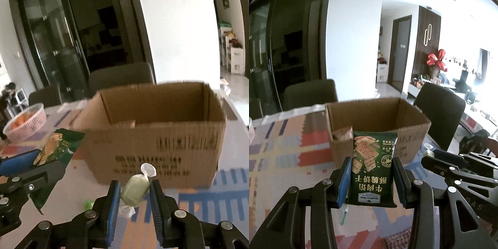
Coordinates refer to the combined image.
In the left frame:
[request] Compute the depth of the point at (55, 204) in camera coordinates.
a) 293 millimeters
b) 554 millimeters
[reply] a
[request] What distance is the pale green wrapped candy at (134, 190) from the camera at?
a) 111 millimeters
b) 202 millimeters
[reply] a
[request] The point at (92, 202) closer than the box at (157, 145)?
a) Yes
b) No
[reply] b
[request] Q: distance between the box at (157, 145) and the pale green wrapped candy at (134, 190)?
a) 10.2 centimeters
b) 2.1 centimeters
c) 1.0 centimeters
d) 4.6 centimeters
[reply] a
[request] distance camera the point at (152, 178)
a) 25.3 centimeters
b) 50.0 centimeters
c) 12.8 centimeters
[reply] c
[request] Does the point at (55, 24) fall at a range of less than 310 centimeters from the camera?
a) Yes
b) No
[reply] a
